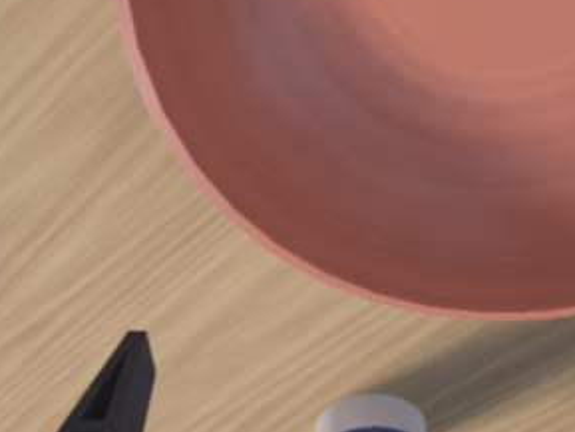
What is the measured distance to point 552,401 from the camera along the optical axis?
0.284 meters

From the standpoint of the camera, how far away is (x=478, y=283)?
192mm

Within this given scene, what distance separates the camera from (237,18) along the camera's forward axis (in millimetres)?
168

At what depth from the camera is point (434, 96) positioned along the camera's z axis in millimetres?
195

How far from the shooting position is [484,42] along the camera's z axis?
0.610ft

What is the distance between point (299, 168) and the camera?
18.6cm

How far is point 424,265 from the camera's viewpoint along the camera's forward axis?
0.193 meters

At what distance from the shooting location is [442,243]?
19.6 centimetres

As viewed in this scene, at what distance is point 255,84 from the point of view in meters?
0.176
